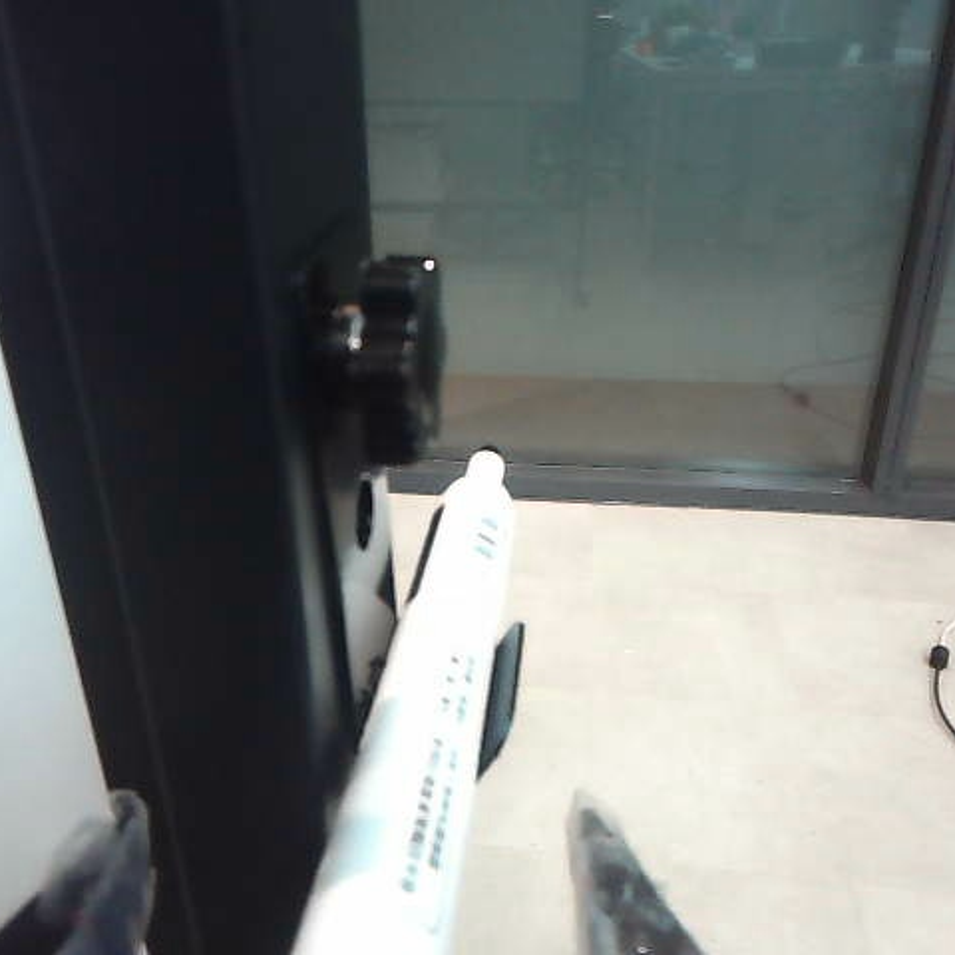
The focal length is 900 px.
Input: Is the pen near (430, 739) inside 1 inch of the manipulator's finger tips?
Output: yes
